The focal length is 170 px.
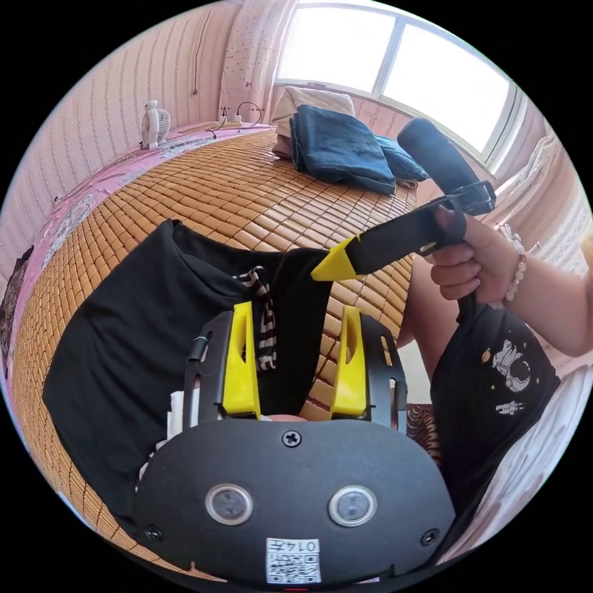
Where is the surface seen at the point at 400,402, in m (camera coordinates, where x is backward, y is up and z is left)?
(-0.062, -0.044, -0.044)

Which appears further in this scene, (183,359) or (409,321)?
(409,321)

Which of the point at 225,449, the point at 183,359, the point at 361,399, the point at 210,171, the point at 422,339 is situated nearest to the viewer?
the point at 225,449

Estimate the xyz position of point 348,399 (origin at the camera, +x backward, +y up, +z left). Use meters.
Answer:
(-0.062, -0.039, -0.020)

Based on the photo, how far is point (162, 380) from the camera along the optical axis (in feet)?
0.44

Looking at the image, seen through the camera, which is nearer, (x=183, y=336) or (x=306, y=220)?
(x=183, y=336)

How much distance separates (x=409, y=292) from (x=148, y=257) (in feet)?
1.37

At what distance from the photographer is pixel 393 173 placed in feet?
1.51

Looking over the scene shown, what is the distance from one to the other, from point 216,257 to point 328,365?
0.642 feet

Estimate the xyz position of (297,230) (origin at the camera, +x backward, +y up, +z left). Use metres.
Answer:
(-0.270, 0.117, 0.004)

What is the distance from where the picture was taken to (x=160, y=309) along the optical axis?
16.5cm

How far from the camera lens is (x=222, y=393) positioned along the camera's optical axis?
0.206 feet

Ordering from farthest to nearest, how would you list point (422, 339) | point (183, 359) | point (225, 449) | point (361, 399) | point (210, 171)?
point (210, 171) → point (422, 339) → point (183, 359) → point (361, 399) → point (225, 449)

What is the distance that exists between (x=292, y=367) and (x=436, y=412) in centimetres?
23.5

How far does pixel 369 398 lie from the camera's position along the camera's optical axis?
62 millimetres

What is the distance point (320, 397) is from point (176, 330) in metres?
0.17

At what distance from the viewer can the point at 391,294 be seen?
0.813 feet

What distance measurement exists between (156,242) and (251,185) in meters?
0.25

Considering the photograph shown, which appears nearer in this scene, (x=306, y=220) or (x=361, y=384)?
(x=361, y=384)

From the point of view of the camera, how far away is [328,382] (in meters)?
0.17

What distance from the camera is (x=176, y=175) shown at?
0.34 meters

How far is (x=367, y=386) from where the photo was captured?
67 mm

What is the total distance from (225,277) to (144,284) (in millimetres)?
113
